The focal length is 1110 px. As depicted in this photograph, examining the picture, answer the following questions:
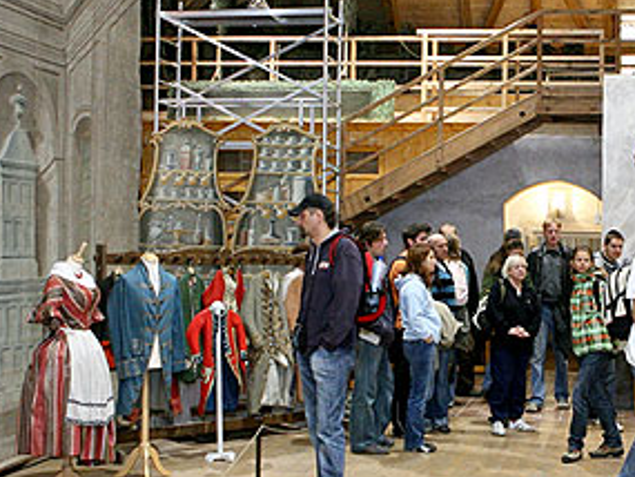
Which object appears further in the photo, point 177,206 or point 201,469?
point 177,206

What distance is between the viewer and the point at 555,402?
1064 cm

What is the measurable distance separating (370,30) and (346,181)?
7167 millimetres

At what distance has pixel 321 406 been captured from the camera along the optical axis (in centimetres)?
585

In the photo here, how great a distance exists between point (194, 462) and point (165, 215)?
2675mm

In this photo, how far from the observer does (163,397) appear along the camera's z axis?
8.71 meters

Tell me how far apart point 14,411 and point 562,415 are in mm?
4713

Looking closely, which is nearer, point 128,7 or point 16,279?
point 16,279

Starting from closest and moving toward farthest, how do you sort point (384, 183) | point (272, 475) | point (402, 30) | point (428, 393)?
point (272, 475)
point (428, 393)
point (384, 183)
point (402, 30)

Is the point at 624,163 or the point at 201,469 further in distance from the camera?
the point at 624,163

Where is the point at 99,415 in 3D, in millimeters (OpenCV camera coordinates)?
(-1189, 985, 6334)

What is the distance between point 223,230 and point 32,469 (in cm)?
279

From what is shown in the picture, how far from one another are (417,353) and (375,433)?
0.68 metres

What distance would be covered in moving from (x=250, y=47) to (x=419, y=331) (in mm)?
11477

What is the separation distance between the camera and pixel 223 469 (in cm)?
763

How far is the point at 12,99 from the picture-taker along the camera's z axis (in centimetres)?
806

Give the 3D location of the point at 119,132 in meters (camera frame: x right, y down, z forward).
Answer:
(-1.60, -0.86, 9.48)

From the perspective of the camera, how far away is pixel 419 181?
13460 mm

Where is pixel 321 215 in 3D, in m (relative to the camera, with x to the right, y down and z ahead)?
(0.03, -0.12, 5.99)

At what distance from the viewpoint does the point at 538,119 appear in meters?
13.3

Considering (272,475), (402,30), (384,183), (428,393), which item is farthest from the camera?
(402,30)

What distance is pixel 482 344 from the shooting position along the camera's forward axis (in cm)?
1194

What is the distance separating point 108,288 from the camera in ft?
25.5
